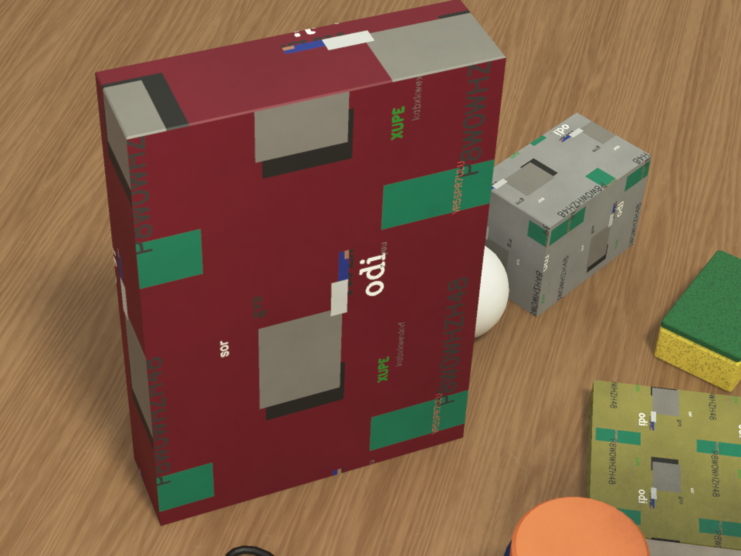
Query: What depth does the camera see the sponge at <707, 324> at? Measure in meters. Answer in JSON.
Result: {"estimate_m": 1.008}
Query: Tell me the distance between the sponge at <707, 324> and the box at <564, 209>. Measure in meters. Answer in JSON.
Result: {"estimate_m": 0.116}
Query: depth of the box at <564, 209>
Measure in meters. Answer in JSON.
Result: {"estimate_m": 1.013}
Query: What's the camera's distance to the surface at <241, 445>? Measure in meters. Answer in JSON.
Result: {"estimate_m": 0.898}
Query: If I'm looking through this camera, how far away is the surface at <167, 362>? Measure in meters. Answer in JSON.
Result: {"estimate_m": 0.831}
Query: Of the surface at <72, 148> and the surface at <60, 493>, which sits deeper in the scene? Answer in JSON.
Result: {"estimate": "surface at <72, 148>"}
